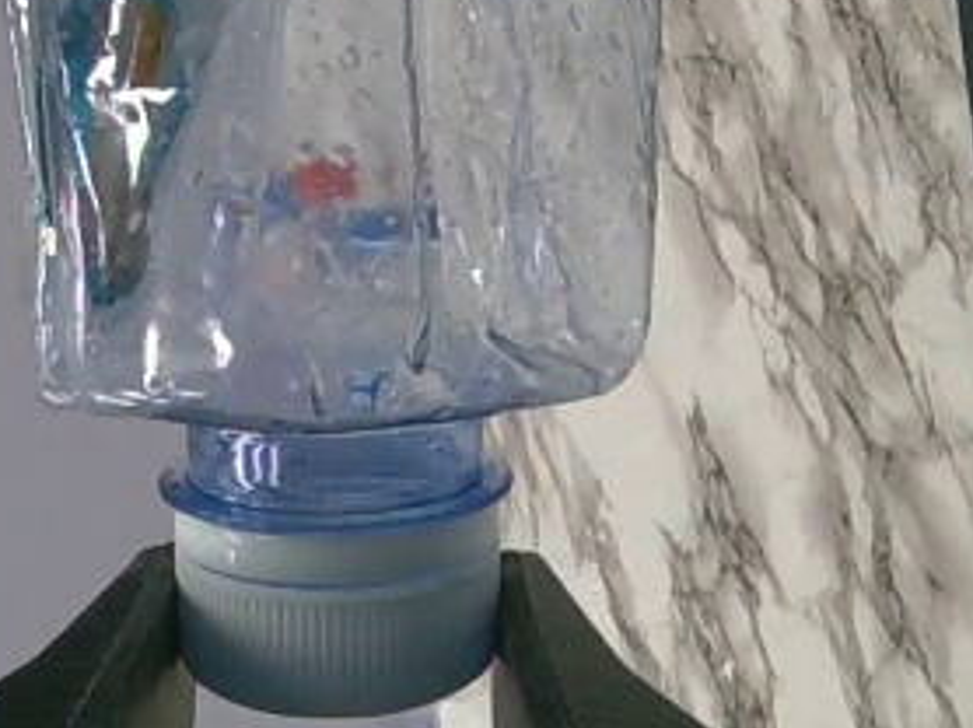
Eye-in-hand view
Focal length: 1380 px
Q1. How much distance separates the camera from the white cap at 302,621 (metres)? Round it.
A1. 0.12

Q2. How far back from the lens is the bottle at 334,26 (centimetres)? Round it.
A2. 11

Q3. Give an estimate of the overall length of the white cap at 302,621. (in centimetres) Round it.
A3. 3

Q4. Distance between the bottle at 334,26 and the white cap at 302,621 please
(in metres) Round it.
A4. 0.05

